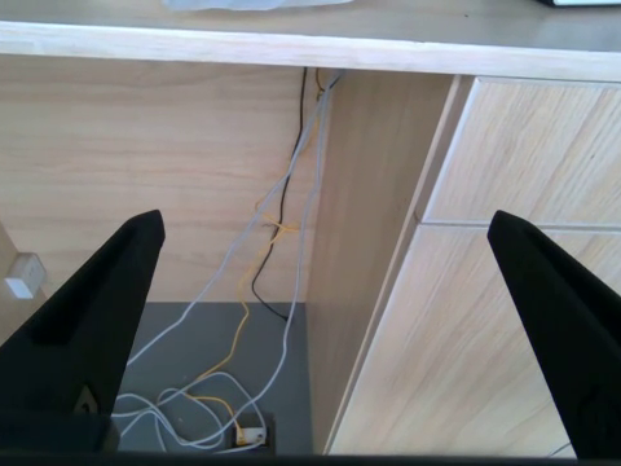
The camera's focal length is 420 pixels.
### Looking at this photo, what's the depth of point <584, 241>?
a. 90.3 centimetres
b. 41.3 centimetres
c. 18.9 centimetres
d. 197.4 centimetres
b.

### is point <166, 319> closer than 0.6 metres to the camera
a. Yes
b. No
b.

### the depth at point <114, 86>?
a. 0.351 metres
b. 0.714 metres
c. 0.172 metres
b.

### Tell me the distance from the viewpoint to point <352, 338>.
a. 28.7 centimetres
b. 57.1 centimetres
b.

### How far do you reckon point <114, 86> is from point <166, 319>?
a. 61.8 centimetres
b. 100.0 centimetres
a.

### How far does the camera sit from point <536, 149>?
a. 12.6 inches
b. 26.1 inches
a.

